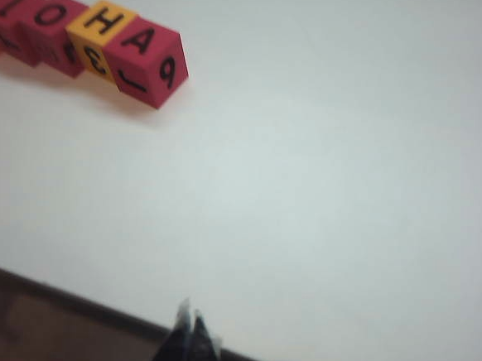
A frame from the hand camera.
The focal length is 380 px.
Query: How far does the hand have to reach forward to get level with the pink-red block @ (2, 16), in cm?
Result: 32.8 centimeters
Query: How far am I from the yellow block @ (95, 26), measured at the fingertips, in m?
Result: 0.328 meters
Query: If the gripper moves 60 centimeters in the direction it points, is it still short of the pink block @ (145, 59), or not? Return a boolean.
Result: false
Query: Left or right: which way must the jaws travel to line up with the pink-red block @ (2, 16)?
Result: left
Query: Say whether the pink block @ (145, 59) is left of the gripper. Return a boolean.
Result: true
